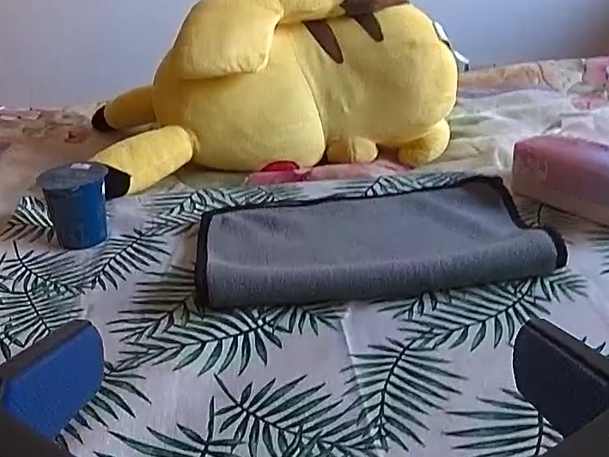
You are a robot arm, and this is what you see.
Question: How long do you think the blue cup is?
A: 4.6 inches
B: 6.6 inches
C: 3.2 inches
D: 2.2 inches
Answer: C

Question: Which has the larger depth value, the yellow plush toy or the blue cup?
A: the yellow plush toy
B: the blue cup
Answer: A

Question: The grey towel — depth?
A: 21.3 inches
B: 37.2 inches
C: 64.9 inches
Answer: A

